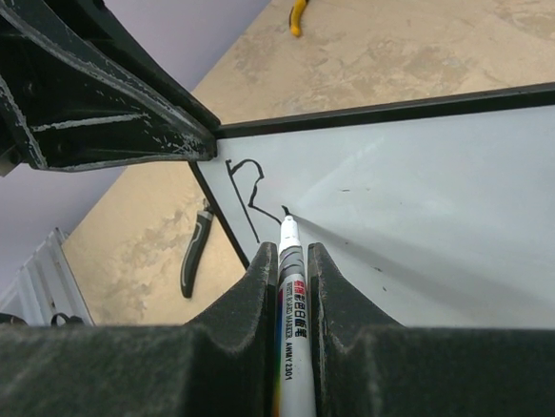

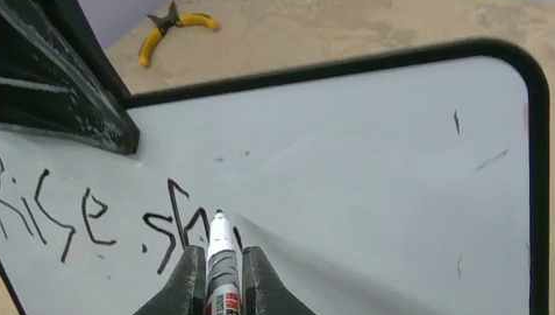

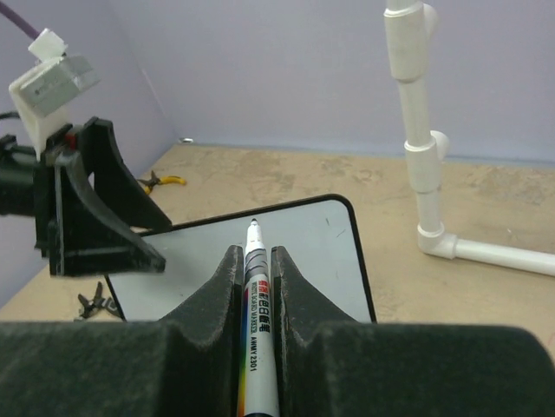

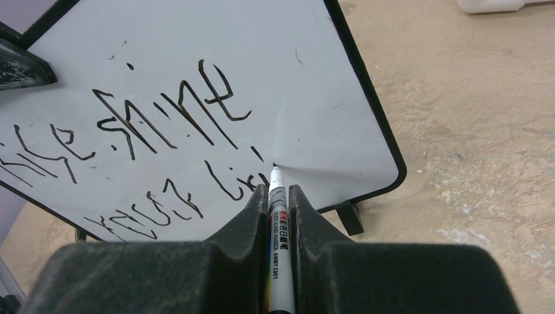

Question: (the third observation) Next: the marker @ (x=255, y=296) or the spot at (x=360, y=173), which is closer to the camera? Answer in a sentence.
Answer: Of the marker @ (x=255, y=296) and the spot at (x=360, y=173), the camera is closer to the marker @ (x=255, y=296).

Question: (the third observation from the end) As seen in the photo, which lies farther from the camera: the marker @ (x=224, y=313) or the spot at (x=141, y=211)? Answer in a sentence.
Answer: Looking at the marker @ (x=224, y=313) and the spot at (x=141, y=211), the one further back is the spot at (x=141, y=211).

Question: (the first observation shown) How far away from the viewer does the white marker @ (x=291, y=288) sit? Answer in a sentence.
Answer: The z-distance from the camera to the white marker @ (x=291, y=288) is 11.6 cm.

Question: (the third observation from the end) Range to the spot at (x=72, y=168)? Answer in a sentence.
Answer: Looking through the camera, the spot at (x=72, y=168) is about 24.6 cm away.

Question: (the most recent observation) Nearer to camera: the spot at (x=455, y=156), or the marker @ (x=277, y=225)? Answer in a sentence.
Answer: Between the spot at (x=455, y=156) and the marker @ (x=277, y=225), the one closer to the camera is the marker @ (x=277, y=225).

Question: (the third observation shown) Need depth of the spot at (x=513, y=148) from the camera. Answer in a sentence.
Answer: Along the camera's viewing axis, the spot at (x=513, y=148) is 63.6 cm out.

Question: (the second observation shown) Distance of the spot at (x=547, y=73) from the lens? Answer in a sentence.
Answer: Seen from the camera, the spot at (x=547, y=73) lies at a depth of 44.7 cm.

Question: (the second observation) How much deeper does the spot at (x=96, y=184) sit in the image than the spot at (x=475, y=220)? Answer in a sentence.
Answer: The front-to-back separation from the spot at (x=475, y=220) back to the spot at (x=96, y=184) is 5.6 cm.

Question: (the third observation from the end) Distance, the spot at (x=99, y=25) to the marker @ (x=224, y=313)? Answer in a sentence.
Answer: In the real scene, the spot at (x=99, y=25) and the marker @ (x=224, y=313) are separated by 75.1 cm, point to point.

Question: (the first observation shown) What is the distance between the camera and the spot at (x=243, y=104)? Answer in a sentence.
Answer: The range from the camera to the spot at (x=243, y=104) is 56.3 cm.

